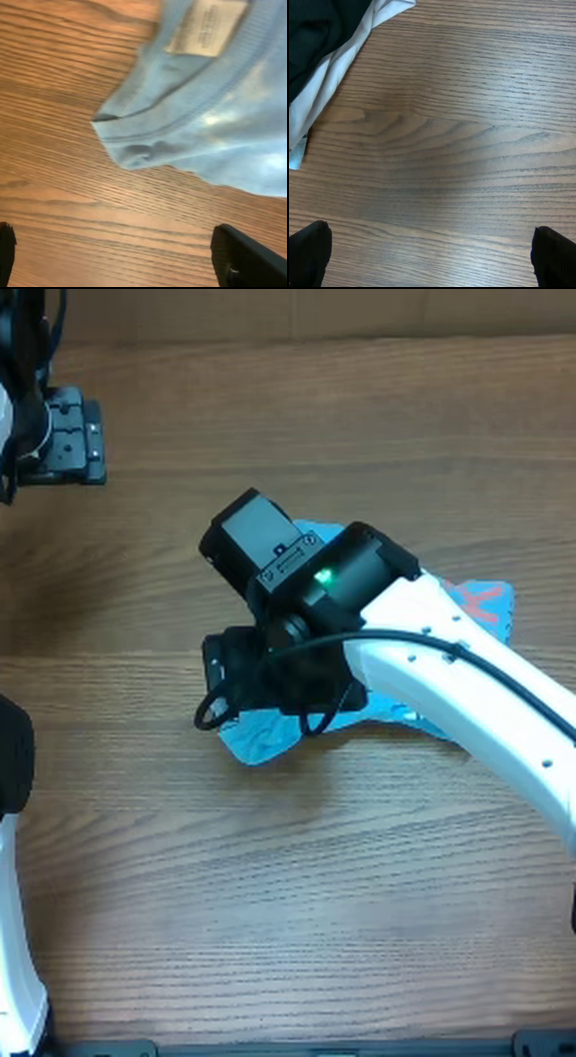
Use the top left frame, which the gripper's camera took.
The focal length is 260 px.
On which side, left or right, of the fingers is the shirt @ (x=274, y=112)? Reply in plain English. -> From what I can see, right.
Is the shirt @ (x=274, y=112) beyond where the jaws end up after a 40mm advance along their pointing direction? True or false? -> True.
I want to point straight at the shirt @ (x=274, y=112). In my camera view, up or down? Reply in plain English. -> Up, as the camera sees it.
